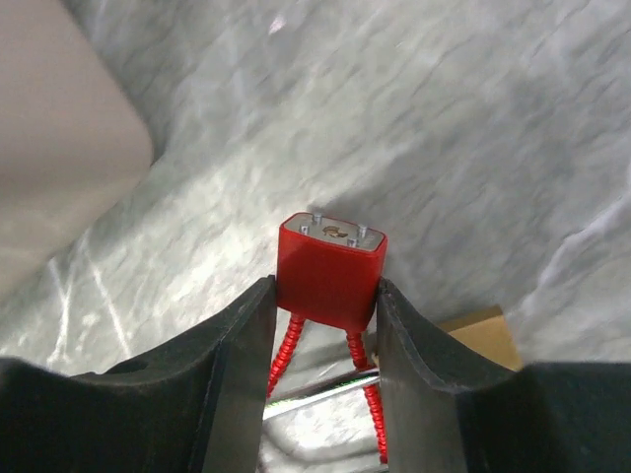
[INFO] the spot at x=0, y=54 depth value: 106mm
[INFO] more distant of the spot at x=395, y=302 / the spot at x=108, y=273: The spot at x=108, y=273
[INFO] estimated depth of the red tag @ x=330, y=258: 134mm
[INFO] the spot at x=17, y=277-the spot at x=377, y=172 closer to camera: The spot at x=377, y=172
[INFO] camera range gap the spot at x=207, y=120 over the spot at x=76, y=83: 28mm
[INFO] the red tag @ x=330, y=258 ↔ the spot at x=108, y=273 distance: 101mm
